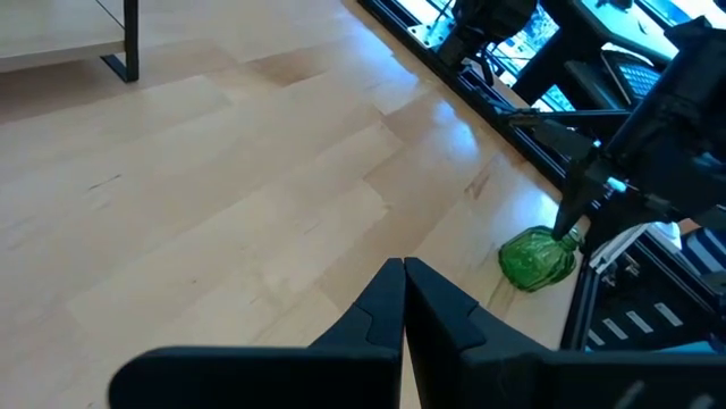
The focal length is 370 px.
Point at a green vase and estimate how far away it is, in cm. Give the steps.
Location: (538, 261)
Edges: (503, 270), (578, 241)
Size in pixels = √((578 - 503)² + (270 - 241)²) = 80 px
Real size ≈ 8.3 cm
Distance from the camera = focal length · real size / size in pixels = 370 · 8.3 / 80 = 38.4 cm
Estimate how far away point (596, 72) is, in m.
0.80
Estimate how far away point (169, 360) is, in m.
0.03
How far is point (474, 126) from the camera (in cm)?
58.0
